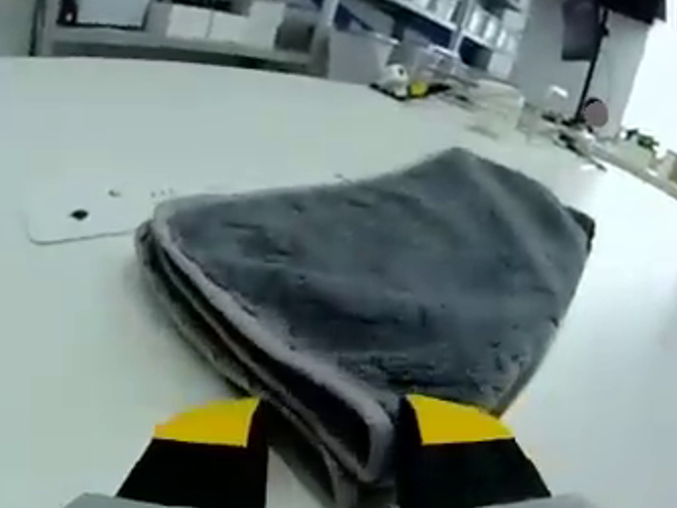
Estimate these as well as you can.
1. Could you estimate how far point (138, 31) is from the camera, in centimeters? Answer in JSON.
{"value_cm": 160.0}
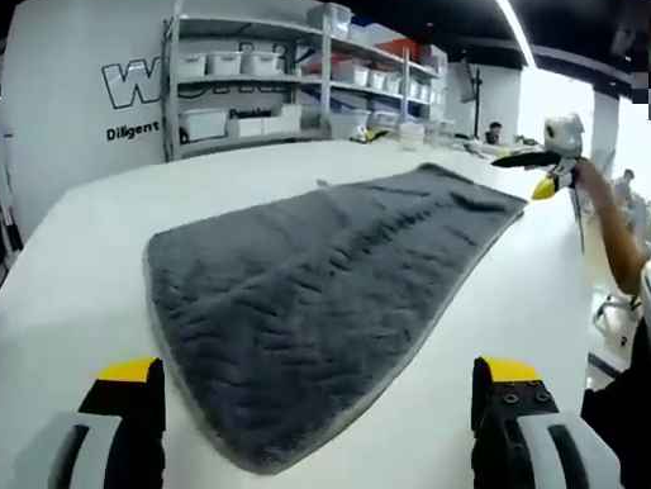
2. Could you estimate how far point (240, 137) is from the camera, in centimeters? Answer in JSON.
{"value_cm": 214.5}
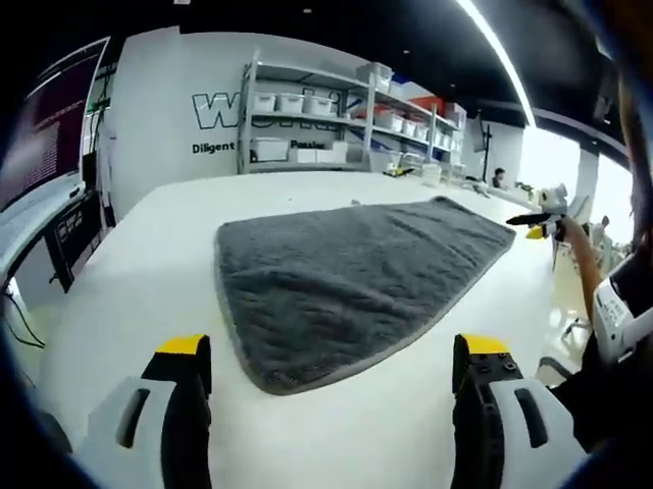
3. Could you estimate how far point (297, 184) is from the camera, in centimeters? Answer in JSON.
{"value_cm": 78.1}
